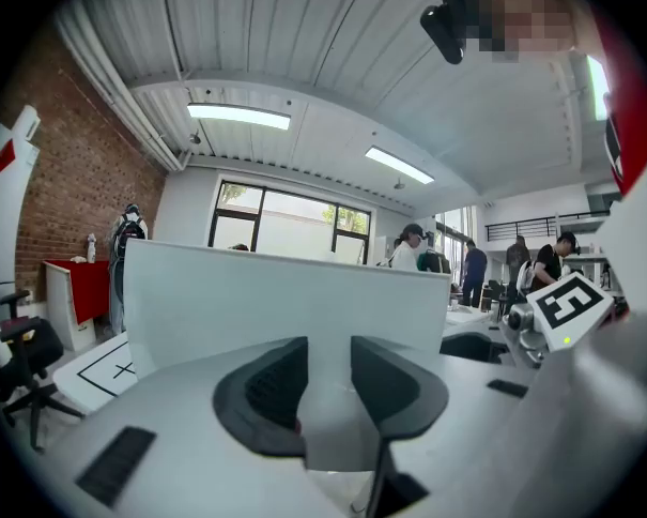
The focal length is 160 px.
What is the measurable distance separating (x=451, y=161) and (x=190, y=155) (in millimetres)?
4554

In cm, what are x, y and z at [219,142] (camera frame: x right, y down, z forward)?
(-173.0, -191.7, 206.9)

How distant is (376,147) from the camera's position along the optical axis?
165.8 cm

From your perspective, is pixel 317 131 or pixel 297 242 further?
pixel 297 242

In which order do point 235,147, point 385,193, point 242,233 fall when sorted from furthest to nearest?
point 385,193, point 242,233, point 235,147

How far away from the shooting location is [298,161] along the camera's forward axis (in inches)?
103.32

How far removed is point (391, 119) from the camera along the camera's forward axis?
1474 millimetres

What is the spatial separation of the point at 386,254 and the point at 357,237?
0.86 meters

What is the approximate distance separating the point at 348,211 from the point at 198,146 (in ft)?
10.94

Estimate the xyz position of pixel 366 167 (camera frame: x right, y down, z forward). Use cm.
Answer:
(76.3, -165.2, 261.9)

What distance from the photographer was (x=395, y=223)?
12.843 ft

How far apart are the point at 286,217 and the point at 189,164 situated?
7.184 ft

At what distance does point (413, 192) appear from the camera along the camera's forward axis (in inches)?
124.89

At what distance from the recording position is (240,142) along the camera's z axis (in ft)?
6.96

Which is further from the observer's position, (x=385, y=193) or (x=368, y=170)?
(x=385, y=193)

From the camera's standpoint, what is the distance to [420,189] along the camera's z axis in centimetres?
301.4

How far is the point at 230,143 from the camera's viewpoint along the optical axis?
6.979ft

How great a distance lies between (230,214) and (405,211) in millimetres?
4179

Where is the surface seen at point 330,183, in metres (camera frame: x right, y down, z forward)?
(0.152, -1.586, 3.198)

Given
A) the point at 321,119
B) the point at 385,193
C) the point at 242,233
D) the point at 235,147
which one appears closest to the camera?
the point at 321,119

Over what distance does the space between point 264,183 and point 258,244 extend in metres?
1.22

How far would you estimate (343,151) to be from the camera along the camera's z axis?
227.2cm
